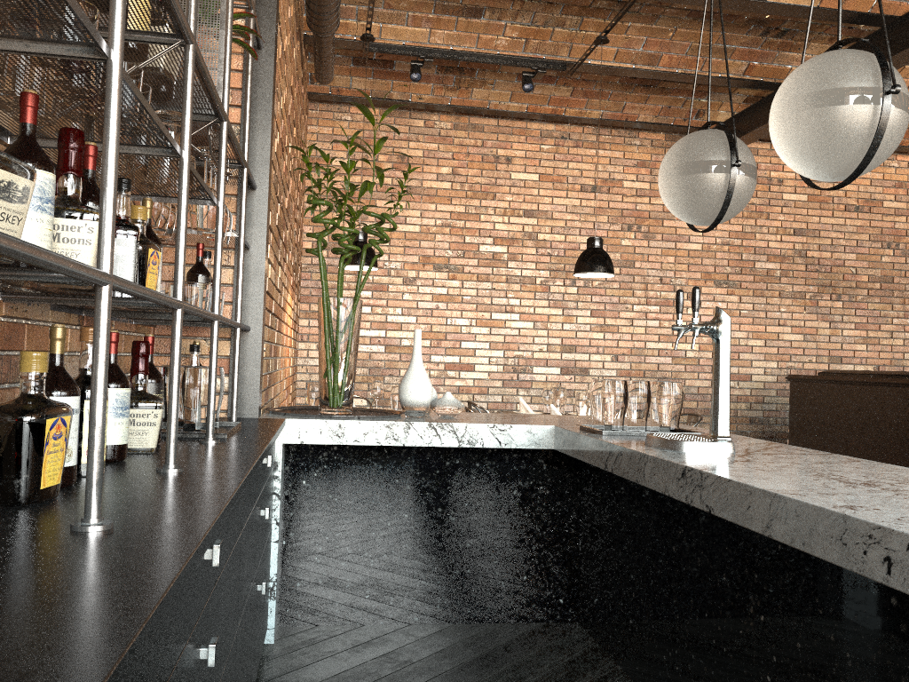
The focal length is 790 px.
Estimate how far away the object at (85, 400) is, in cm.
159.5
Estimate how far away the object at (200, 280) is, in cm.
290.7
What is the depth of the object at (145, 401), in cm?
197.7
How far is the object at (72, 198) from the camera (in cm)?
139.6
